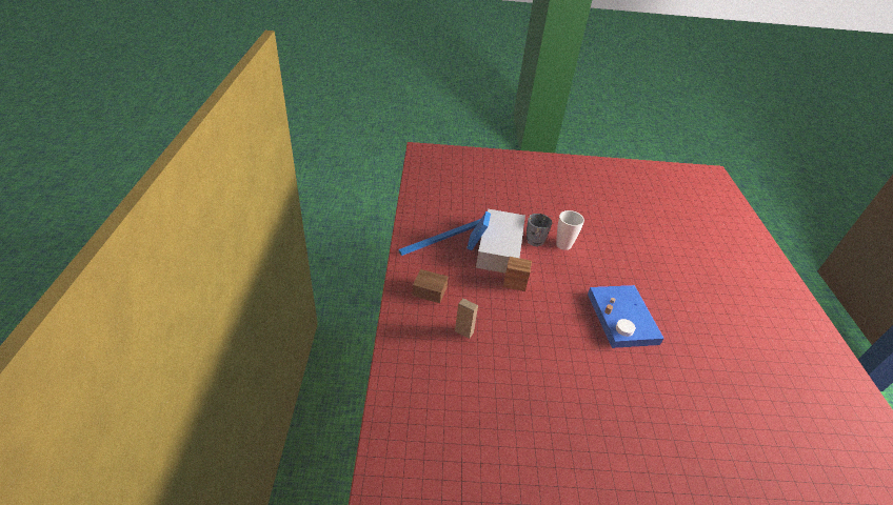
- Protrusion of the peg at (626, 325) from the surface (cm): 1.0 centimeters
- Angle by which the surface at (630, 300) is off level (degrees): 0 deg
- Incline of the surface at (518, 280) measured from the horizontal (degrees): 90 deg
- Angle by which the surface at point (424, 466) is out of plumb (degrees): 90 deg
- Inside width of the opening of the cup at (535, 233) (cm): 4.3 centimeters
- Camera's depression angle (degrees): 42 deg
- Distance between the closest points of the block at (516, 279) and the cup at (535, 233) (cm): 9.6 centimeters
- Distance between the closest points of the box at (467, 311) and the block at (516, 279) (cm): 12.6 centimeters
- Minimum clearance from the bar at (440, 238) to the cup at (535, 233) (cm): 7.5 centimeters
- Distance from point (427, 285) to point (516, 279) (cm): 16.4 centimeters
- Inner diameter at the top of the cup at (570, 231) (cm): 4.5 centimeters
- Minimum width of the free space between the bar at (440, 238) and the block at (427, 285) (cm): 7.4 centimeters
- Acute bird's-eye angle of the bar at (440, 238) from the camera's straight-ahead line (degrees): 52 deg
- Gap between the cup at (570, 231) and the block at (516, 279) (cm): 11.6 centimeters
